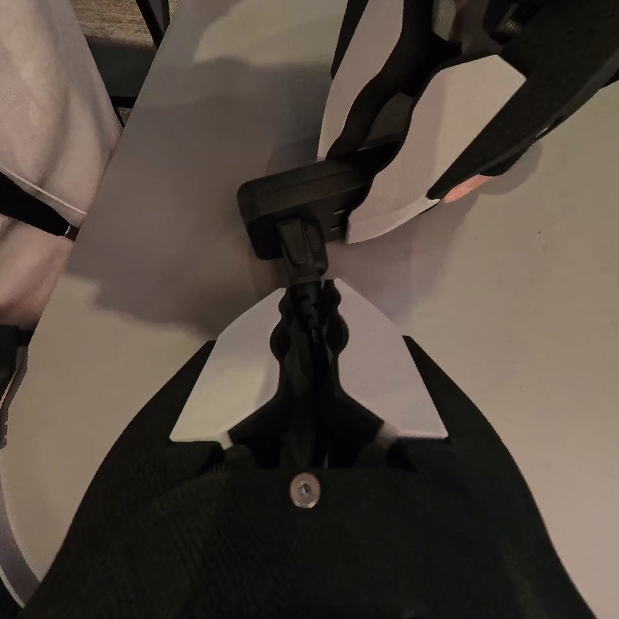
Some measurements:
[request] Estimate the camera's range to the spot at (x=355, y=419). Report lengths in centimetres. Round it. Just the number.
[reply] 7
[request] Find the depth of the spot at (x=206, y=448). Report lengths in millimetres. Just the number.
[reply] 62
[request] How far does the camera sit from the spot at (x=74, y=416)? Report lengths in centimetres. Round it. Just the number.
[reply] 13
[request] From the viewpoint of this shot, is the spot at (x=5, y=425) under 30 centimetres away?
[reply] Yep
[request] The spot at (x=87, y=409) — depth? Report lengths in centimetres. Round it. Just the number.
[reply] 14
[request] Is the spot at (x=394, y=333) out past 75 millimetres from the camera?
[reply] Yep
